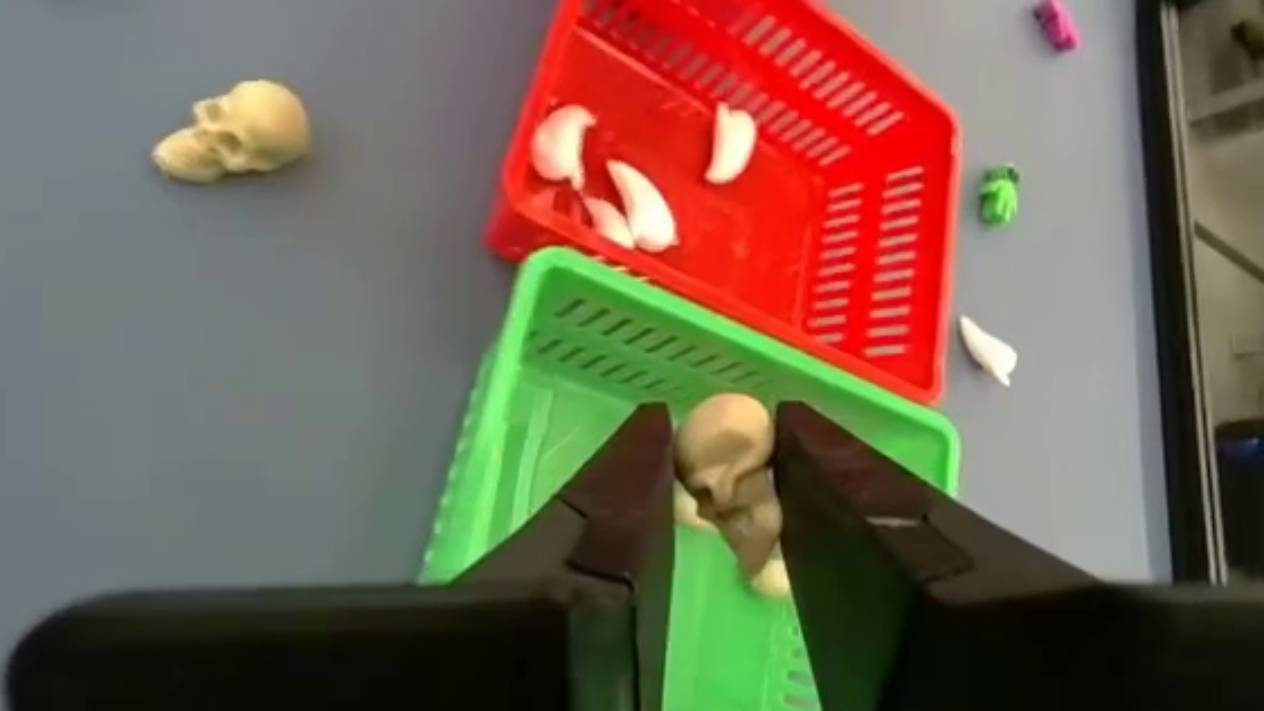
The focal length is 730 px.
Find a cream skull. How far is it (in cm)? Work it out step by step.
Pixel: (246, 136)
Edges: (222, 95), (237, 172)
Size in the image = sqrt((237 - 222)^2 + (172 - 95)^2) = 78 px
Physical size ≈ 1.8 cm
Distance = focal length * physical size / size in the image = 730 * 1.8 / 78 = 16.8 cm
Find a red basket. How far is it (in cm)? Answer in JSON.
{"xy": [813, 255], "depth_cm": 28.3}
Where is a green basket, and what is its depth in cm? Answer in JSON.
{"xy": [606, 345], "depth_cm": 19.6}
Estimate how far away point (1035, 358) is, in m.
0.36
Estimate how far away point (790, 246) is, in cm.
28.0
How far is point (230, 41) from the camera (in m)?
0.19
